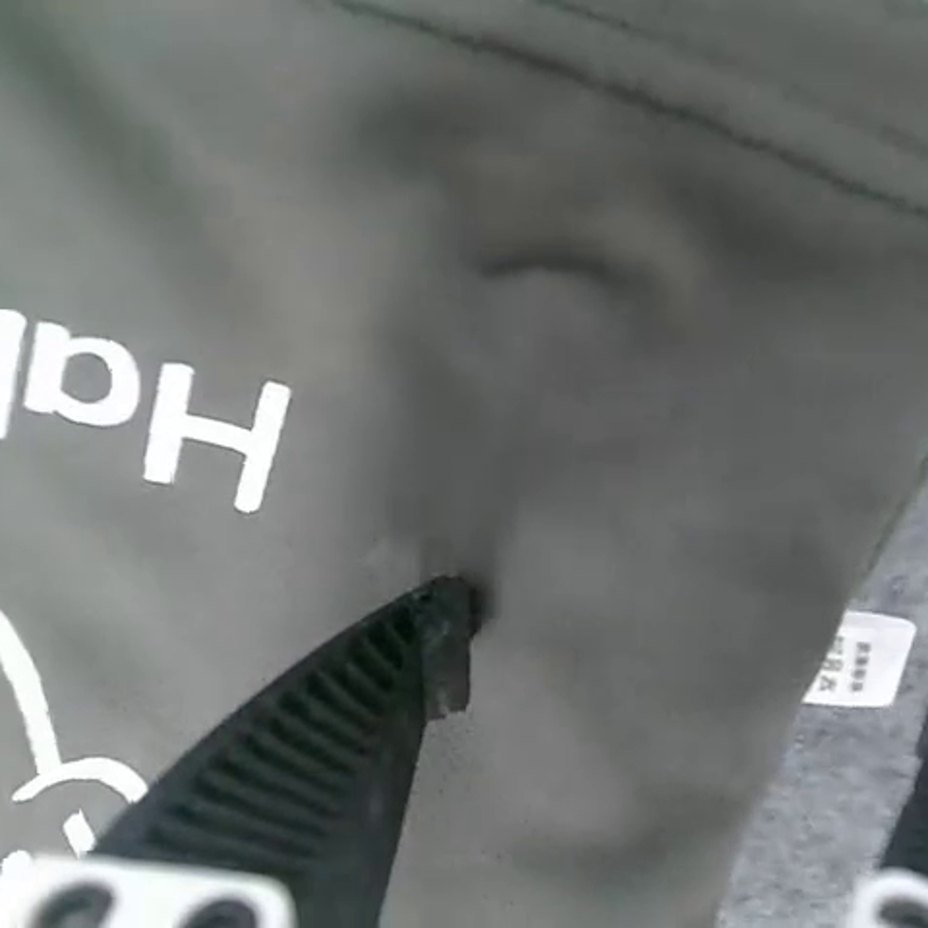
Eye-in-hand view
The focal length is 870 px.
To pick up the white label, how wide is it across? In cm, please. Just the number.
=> 1.3
